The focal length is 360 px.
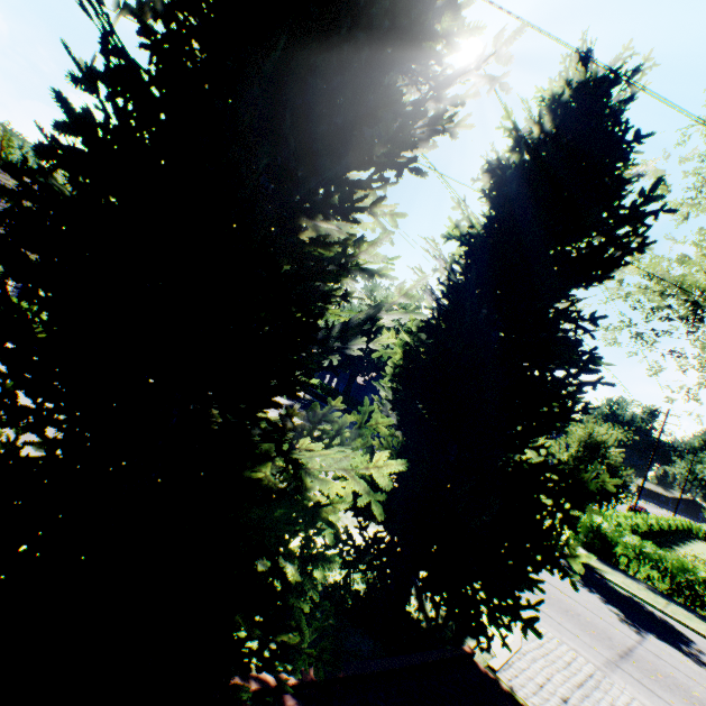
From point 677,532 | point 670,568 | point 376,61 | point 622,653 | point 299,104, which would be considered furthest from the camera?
point 677,532

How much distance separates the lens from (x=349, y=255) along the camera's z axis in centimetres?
303

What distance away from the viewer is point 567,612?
34.4ft

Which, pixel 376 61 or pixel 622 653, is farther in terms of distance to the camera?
pixel 622 653

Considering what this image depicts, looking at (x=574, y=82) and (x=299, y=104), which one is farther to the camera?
(x=574, y=82)

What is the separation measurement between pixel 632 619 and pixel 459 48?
663 inches

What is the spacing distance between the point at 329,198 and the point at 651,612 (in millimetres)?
18891

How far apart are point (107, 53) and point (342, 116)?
2.18 meters

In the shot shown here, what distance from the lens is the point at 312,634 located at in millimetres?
3368

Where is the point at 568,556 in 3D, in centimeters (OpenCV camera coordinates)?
(374, 354, 619)

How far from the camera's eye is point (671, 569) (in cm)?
1613

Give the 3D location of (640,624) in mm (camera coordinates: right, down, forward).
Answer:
(9491, 8987, 11726)

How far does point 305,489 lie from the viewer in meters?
3.68

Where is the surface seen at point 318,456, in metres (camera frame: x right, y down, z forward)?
(-0.35, 1.05, 3.61)

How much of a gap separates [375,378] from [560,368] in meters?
41.1

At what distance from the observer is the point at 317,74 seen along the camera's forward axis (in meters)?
3.13

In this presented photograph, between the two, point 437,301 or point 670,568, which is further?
point 670,568

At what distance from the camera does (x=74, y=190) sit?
7.11 feet

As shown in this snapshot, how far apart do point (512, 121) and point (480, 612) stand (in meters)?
9.24

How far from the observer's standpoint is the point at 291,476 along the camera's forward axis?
12.3ft

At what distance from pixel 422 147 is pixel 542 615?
1179 cm

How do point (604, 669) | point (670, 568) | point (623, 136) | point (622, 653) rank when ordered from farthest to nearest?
1. point (670, 568)
2. point (622, 653)
3. point (604, 669)
4. point (623, 136)

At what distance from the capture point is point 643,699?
7594mm
